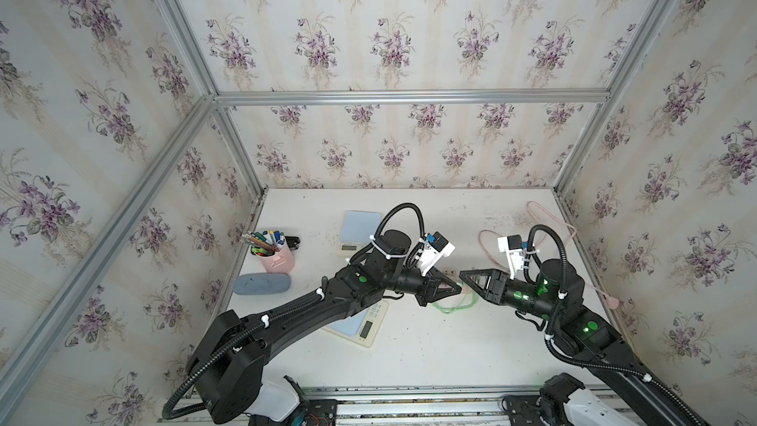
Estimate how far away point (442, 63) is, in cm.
92.6
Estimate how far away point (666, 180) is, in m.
0.806
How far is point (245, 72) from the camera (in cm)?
91.3
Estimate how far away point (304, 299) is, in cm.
51.2
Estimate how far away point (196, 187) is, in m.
0.903
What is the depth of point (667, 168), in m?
0.803
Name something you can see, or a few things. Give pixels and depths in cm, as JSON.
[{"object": "coloured pens", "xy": [265, 243], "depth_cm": 94.0}, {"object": "pink pen holder cup", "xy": [282, 261], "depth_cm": 92.4}, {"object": "aluminium enclosure frame", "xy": [606, 98], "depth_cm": 96.0}]
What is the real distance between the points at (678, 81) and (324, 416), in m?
1.159
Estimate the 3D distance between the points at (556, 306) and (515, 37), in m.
0.731
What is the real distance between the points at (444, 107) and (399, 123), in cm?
15.6
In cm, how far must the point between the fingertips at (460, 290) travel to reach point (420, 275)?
11.0
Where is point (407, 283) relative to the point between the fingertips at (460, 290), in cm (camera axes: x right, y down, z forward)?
-11.9, -2.7, -5.7
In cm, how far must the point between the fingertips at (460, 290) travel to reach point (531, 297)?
15.7
